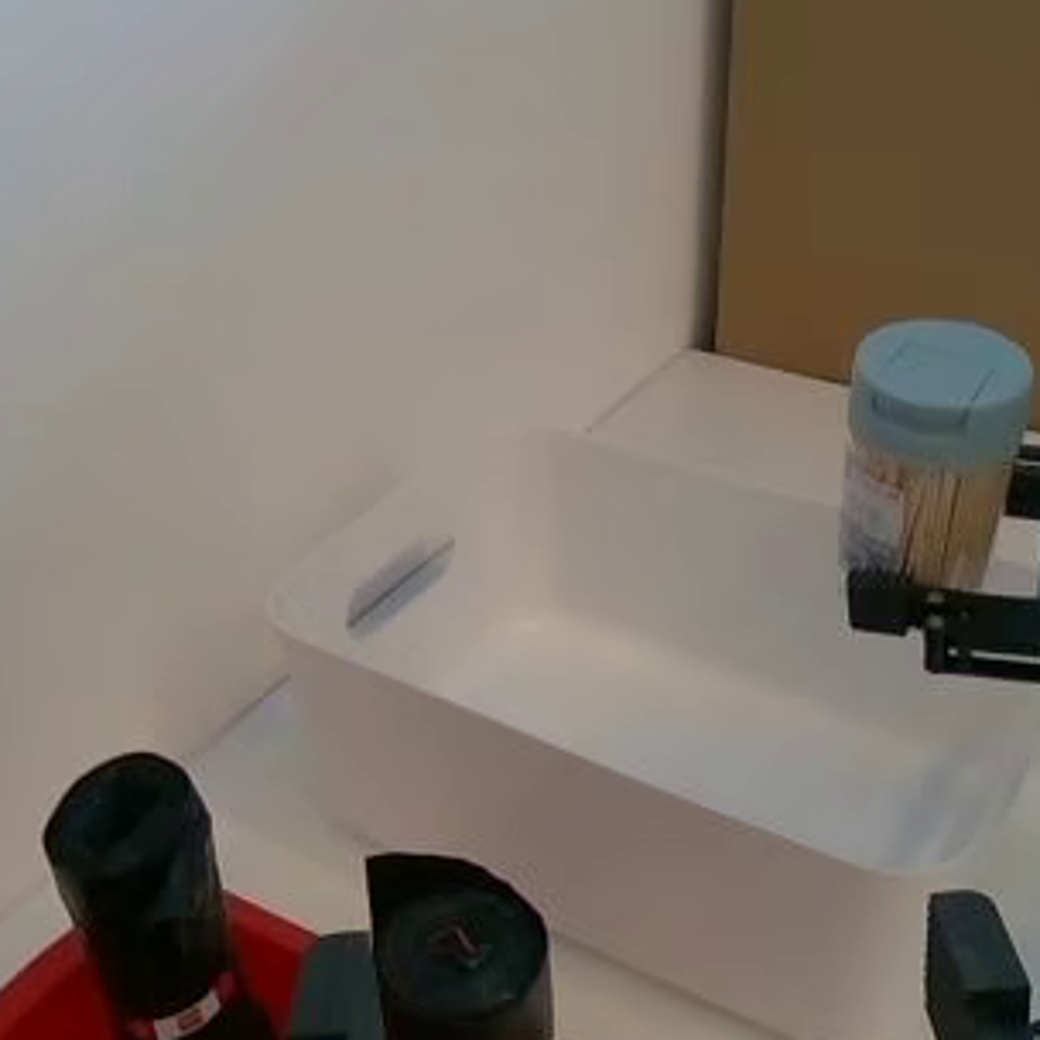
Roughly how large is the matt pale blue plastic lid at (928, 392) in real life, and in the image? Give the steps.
True size ~ 4.8 cm
Edge pixels: (854, 384), (1028, 403)
Size in pixels = sqrt((1028 - 854)**2 + (403 - 384)**2) = 175 px
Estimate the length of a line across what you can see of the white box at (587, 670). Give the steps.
True size ~ 30.7 cm
Edge pixels: (319, 550), (971, 844)
Size in pixels = sqrt((971 - 319)**2 + (844 - 550)**2) = 715 px
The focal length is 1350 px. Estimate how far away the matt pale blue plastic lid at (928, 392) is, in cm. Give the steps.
Distance = focal length * true size / size in pixels = 1350 * 4.8 / 175 = 37.0 cm
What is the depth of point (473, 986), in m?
0.336
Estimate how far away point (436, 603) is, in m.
0.659
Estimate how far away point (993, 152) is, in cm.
83.1
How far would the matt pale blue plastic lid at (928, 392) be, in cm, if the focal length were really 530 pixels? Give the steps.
Distance = focal length * true size / size in pixels = 530 * 4.8 / 175 = 14.5 cm
